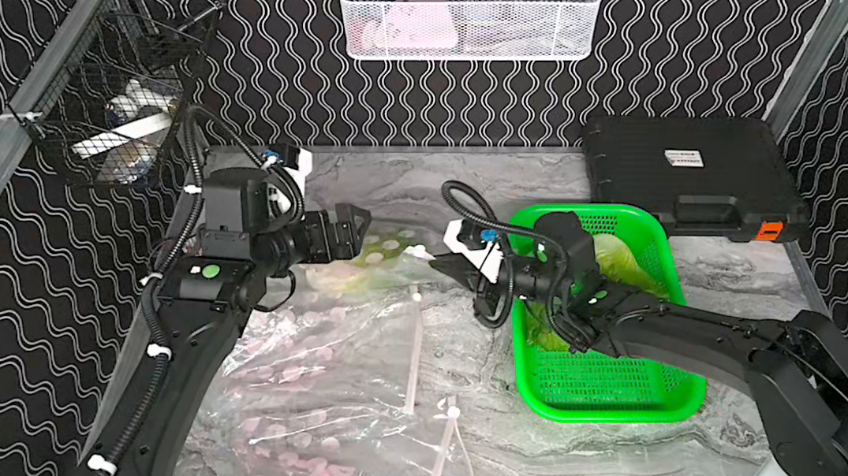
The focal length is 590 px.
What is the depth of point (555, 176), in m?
1.194
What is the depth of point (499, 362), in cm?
94.4
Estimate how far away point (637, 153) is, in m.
1.119
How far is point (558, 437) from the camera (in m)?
0.863
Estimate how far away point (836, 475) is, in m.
0.456
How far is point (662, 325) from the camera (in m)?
0.599
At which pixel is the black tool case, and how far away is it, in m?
(728, 179), 1.090 m
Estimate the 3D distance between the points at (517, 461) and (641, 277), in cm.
33.3
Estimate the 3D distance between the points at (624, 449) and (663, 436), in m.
0.062
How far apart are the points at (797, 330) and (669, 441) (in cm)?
43.4
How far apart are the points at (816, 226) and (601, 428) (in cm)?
57.9
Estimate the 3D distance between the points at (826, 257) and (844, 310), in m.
0.100
